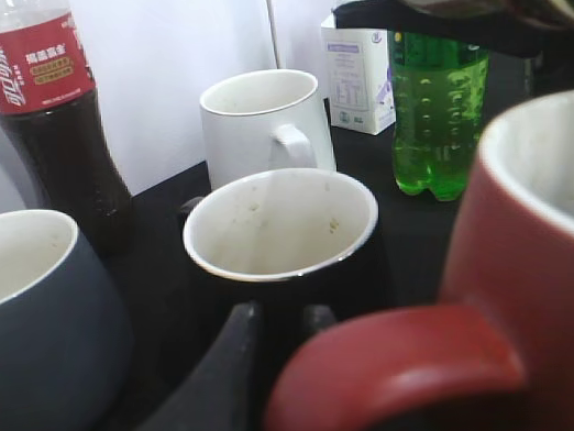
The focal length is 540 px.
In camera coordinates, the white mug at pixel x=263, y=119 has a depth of 31.8 cm.
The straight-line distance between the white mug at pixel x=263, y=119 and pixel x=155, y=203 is 13.5 cm.
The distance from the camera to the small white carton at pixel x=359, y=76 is 44.6 cm.
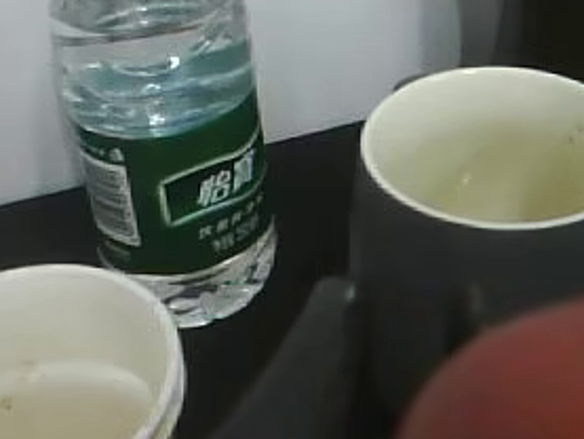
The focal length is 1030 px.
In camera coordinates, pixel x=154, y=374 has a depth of 23.7 cm.
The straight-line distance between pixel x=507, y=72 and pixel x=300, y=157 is 13.1 cm.
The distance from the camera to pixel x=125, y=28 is 29.4 cm.
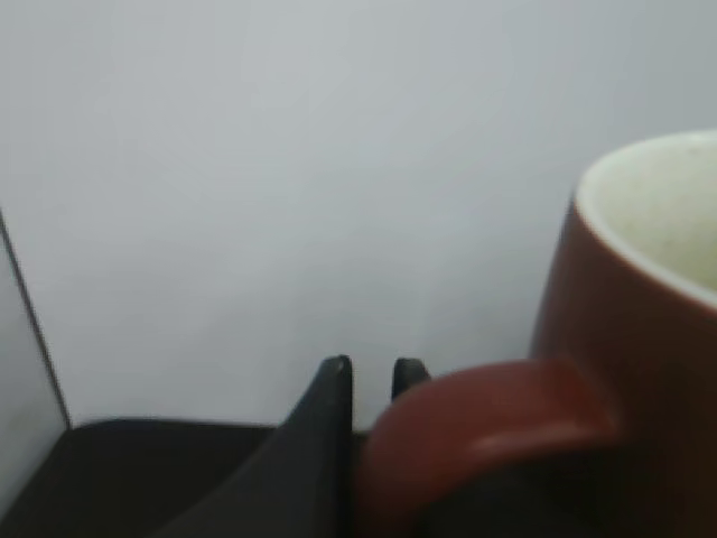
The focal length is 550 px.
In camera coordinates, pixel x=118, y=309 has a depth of 33.7 cm.
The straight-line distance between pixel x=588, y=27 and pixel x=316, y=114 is 12.6 cm.
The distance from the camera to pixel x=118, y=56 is 26.8 cm.
